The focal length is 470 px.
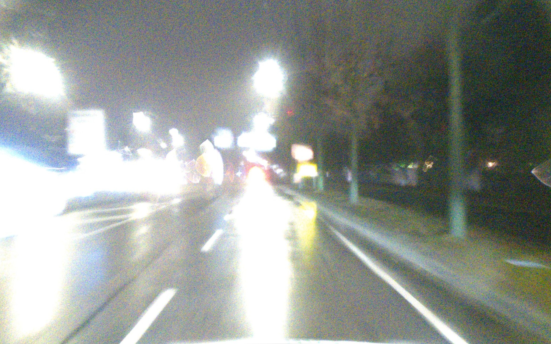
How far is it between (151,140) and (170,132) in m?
1.38

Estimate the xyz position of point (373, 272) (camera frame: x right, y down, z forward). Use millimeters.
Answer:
(1526, 1487, 7242)

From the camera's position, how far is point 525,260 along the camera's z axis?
24.0ft

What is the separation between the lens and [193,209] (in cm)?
1860

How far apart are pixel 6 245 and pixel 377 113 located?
1335cm

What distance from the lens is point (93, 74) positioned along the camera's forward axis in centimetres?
2171

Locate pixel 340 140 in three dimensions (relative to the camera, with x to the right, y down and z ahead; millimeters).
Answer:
(4700, -2181, 33547)

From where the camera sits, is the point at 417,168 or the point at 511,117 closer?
the point at 511,117

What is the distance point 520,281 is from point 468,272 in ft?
2.41

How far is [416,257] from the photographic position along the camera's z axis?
7.90 m

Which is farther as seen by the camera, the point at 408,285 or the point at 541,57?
the point at 541,57

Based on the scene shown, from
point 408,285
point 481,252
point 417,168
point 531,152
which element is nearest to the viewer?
point 408,285

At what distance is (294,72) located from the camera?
32036 mm

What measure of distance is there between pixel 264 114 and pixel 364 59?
5746cm

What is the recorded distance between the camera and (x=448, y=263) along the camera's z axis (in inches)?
286

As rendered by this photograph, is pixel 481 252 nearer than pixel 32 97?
Yes

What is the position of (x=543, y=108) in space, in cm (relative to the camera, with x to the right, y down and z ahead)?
(1187, -266, 2045)

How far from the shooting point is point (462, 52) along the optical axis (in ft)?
39.1

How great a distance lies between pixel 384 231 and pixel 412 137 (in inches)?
1313

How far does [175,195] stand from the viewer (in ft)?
110

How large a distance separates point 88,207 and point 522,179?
82.7 feet

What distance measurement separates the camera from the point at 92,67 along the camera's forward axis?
2169cm

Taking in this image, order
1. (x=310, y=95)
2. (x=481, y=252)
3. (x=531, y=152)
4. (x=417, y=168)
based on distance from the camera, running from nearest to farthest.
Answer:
(x=481, y=252), (x=531, y=152), (x=310, y=95), (x=417, y=168)
